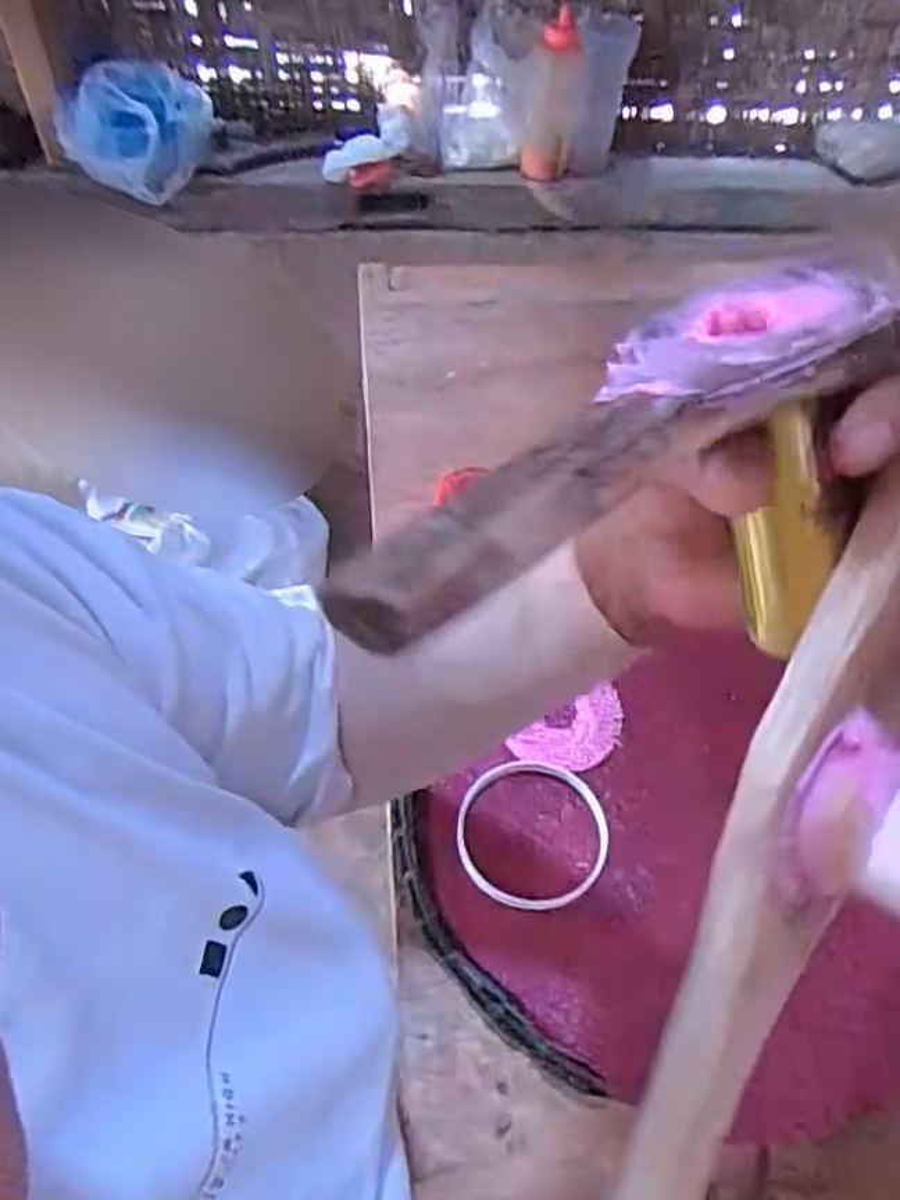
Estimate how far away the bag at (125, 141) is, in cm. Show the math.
Opposite edges: (78, 82), (198, 170)
Actual size ≈ 18.2 cm
Apparent size = √((198 - 78)² + (170 - 82)²) = 149 px
Focal length ≈ 860 px
Distance from the camera = focal length × actual size / apparent size = 860 × 18.2 / 149 = 105.0 cm
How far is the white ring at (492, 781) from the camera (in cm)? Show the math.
Opposite edges: (454, 836), (610, 836)
Actual size ≈ 9.3 cm
Apparent size = 610 - 454 = 156 px
Distance from the camera = focal length × actual size / apparent size = 860 × 9.3 / 156 = 51.3 cm
